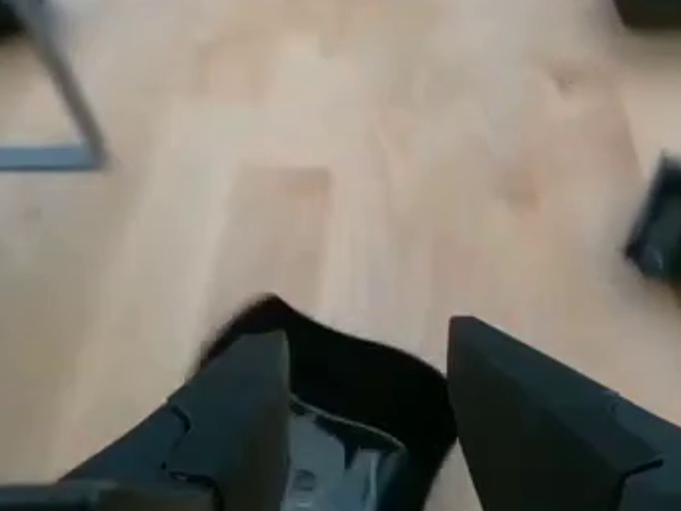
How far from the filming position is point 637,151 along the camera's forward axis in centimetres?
30.1

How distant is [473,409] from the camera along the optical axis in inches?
3.72

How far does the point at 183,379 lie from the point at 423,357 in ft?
0.303

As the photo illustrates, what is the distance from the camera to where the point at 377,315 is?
0.853 feet

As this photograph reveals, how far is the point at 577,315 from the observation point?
0.253 meters

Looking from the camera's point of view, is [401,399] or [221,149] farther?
[221,149]

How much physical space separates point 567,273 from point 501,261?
26 millimetres

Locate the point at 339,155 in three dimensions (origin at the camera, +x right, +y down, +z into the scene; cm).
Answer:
(-0.1, -4.9, 31.5)

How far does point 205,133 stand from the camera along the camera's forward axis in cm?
33.4

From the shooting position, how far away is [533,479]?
0.077m

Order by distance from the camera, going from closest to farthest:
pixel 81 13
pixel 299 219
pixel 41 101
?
1. pixel 299 219
2. pixel 41 101
3. pixel 81 13

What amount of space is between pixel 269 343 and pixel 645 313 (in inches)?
7.92

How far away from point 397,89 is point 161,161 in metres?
0.129

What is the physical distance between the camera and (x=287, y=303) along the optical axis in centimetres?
26.7

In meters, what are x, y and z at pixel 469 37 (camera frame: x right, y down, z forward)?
(0.072, -0.122, 0.362)

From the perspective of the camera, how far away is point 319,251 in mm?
282

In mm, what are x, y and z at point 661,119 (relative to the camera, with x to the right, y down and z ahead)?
(151, -65, 312)

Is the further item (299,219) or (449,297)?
(299,219)

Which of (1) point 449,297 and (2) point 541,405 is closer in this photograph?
(2) point 541,405

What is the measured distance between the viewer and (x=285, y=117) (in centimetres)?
33.5

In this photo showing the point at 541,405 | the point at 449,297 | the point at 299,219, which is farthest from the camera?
the point at 299,219

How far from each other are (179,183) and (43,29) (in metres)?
0.091

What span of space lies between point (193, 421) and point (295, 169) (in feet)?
0.818
